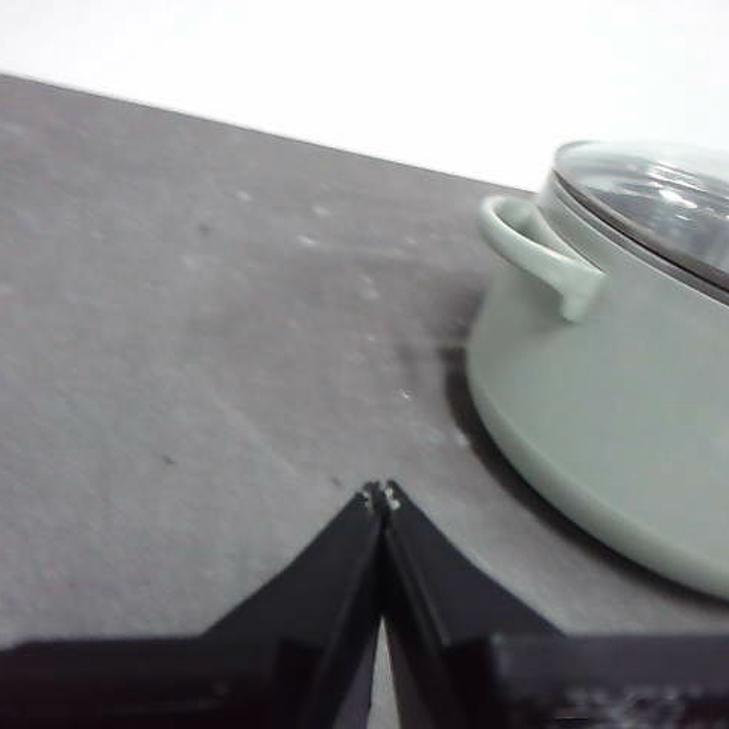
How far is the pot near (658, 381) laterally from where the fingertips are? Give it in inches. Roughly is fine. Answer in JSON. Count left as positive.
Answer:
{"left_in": -4}
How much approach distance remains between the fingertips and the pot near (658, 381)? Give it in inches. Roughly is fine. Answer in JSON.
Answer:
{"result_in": 5}
